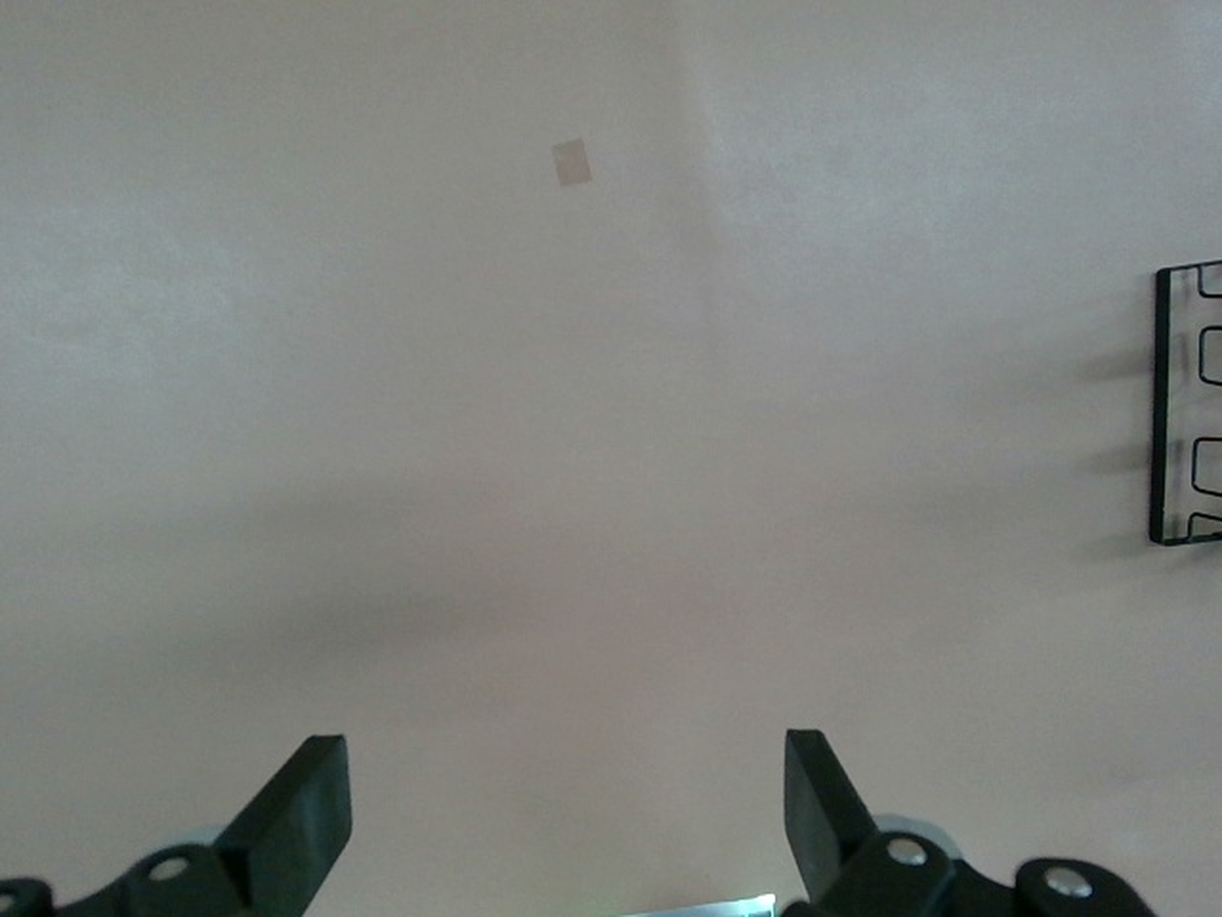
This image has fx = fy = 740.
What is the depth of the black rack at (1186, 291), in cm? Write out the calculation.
Physical size ≈ 22.8 cm
Opposite edges: (1185, 266), (1185, 543)
Size in pixels = 543 - 266 = 277 px
Distance from the camera = focal length · physical size / size in pixels = 740 · 22.8 / 277 = 60.9 cm
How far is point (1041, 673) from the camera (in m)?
0.637
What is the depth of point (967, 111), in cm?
54.6
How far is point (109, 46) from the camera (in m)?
0.509
